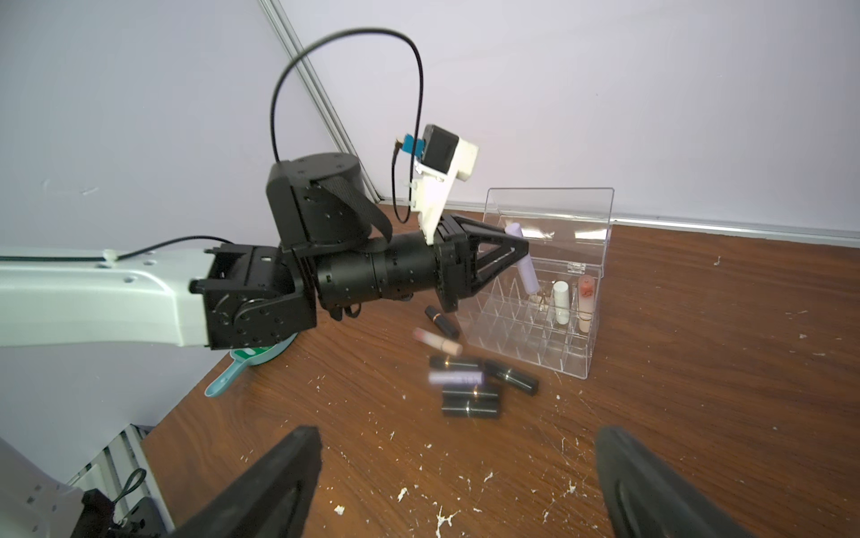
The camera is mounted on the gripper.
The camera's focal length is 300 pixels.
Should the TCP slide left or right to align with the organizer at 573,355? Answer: right
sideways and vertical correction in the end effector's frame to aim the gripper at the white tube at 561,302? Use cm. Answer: right by 15.6 and down by 13.2
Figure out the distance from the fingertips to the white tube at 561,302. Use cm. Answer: 35.2
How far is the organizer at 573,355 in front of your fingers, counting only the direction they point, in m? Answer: 0.254
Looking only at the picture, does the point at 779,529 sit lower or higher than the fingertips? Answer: lower
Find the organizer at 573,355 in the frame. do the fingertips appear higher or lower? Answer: lower
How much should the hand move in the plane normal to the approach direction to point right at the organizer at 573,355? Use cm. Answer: right by 17.0 and down by 18.9
